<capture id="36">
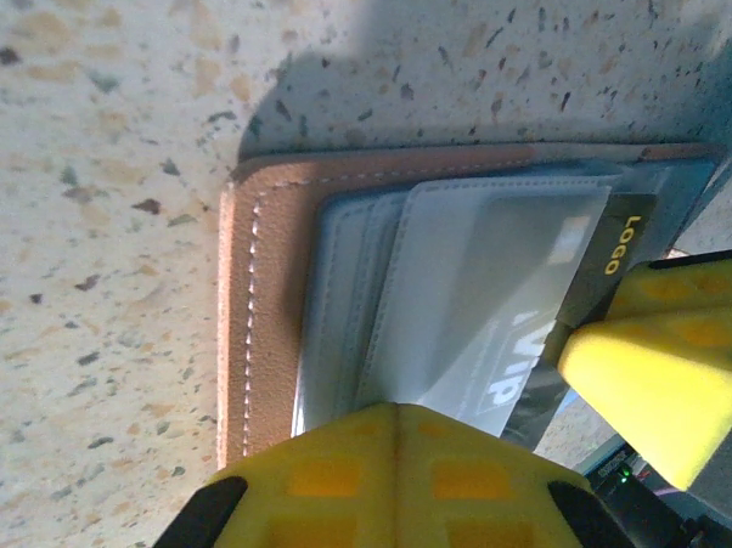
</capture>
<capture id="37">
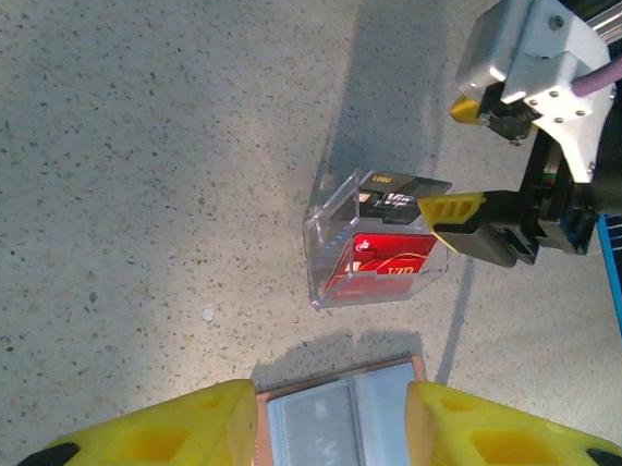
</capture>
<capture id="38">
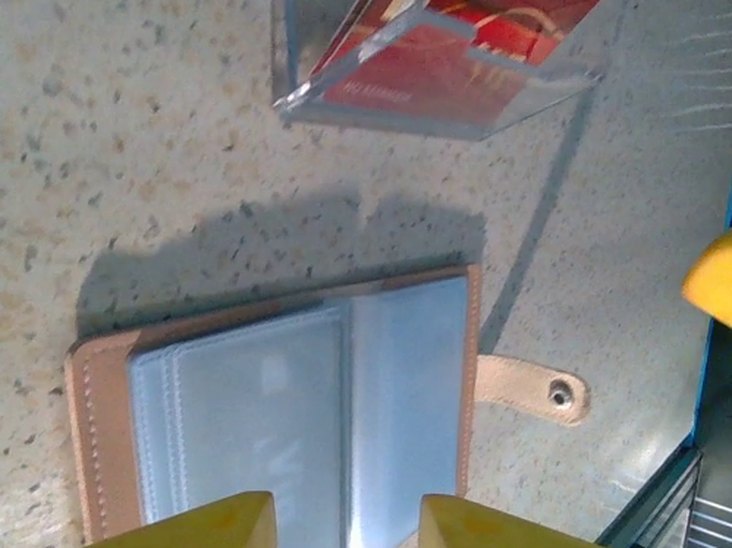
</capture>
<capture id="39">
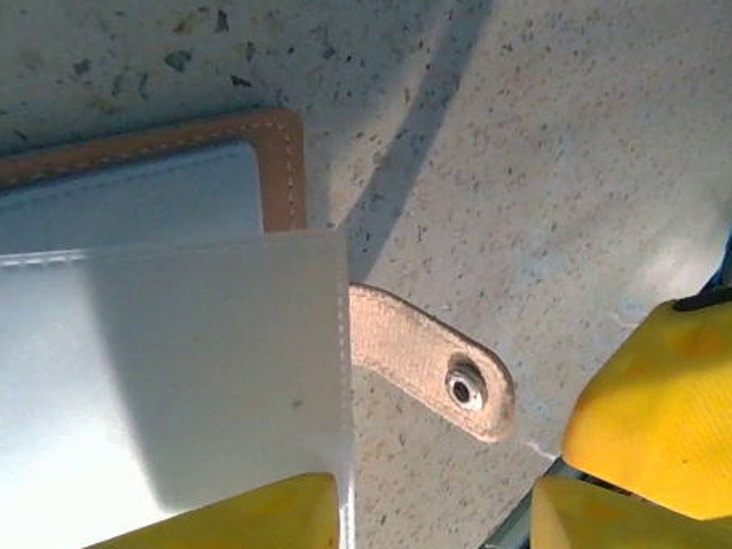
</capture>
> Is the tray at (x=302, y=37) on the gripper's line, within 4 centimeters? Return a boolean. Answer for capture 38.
false
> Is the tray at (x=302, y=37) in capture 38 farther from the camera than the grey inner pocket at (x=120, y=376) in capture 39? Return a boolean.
true
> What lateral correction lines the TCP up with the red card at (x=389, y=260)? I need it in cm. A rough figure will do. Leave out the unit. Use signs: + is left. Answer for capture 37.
-4
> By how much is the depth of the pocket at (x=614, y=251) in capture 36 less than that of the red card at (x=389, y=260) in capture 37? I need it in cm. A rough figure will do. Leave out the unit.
20
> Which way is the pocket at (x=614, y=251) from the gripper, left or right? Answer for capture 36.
right
